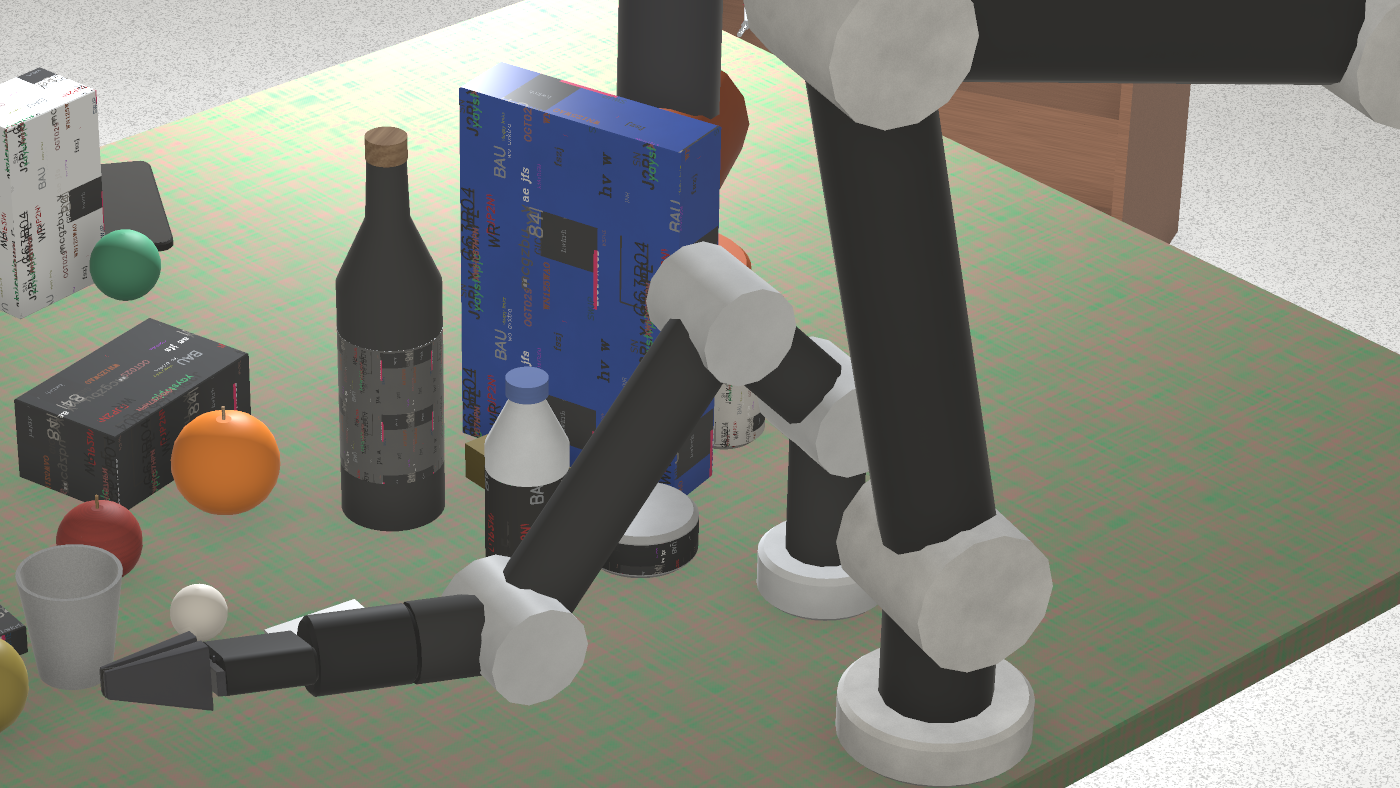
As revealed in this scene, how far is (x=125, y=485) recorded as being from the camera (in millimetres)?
2969

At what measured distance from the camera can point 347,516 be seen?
117.28 inches

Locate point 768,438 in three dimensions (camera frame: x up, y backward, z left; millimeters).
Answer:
(-34, -3091, -52)

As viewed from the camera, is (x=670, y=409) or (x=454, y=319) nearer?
(x=670, y=409)

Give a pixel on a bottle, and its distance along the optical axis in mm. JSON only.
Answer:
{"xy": [390, 355], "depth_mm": 2892}

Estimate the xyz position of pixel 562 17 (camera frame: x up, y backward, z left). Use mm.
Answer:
(346, -3746, 126)

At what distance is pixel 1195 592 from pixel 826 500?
284mm

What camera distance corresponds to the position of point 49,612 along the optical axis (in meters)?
2.738

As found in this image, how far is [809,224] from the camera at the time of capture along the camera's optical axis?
3.398m

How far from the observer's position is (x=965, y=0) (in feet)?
7.911

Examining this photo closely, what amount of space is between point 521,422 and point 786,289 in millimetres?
535

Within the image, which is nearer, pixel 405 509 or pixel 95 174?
pixel 405 509

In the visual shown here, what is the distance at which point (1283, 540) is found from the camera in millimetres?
2978

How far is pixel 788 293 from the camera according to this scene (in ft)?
10.801

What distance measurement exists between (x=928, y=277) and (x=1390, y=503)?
649 mm

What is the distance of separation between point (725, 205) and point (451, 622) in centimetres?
84.1

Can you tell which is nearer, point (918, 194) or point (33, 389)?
point (918, 194)

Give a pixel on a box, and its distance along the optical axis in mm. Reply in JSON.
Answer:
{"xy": [125, 412], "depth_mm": 2972}

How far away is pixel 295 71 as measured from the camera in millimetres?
5168
